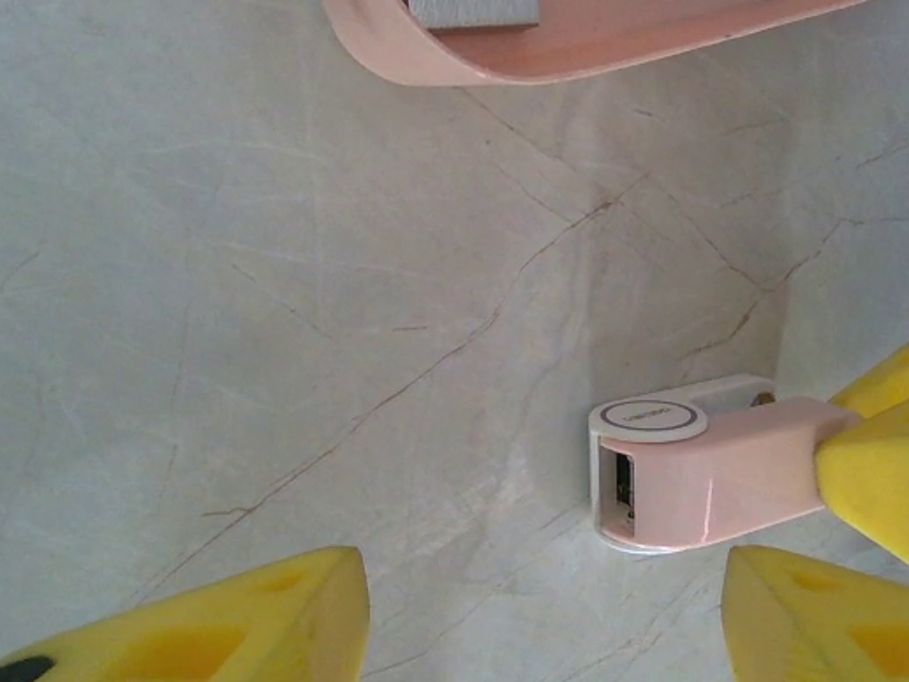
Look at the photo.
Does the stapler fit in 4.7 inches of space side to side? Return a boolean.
True
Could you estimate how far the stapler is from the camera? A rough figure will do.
6 inches
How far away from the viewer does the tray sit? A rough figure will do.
6 inches
